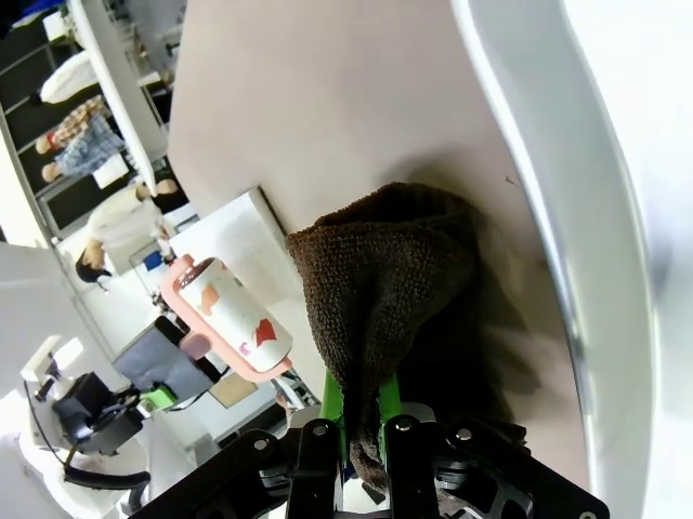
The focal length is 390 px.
Checking the cloth located at (x=390, y=280) against the point at (x=181, y=374), the farther from the camera turns out to be the point at (x=181, y=374).
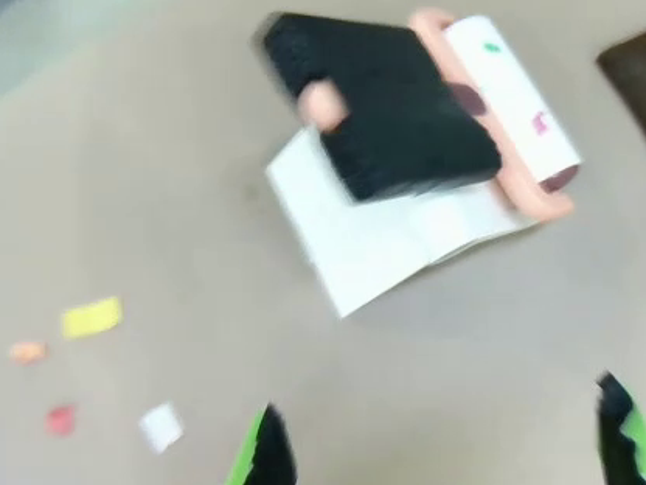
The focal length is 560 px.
Checking the point at (x=171, y=126) against the black block located at (x=384, y=125), the farther from the camera turns out to be the point at (x=171, y=126).
